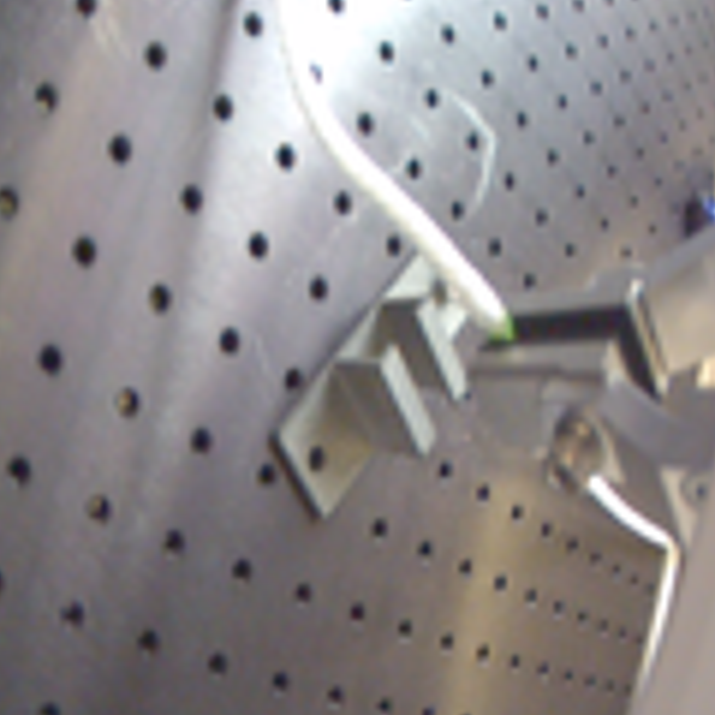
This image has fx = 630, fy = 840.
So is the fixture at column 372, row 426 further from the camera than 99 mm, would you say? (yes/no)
Yes.

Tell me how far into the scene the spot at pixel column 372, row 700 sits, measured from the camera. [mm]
230 mm.

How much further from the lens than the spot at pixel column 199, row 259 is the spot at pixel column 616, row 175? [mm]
134 mm.

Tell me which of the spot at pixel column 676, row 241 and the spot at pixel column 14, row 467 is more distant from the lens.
The spot at pixel column 676, row 241.

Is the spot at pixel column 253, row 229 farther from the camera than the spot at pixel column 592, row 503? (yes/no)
No.

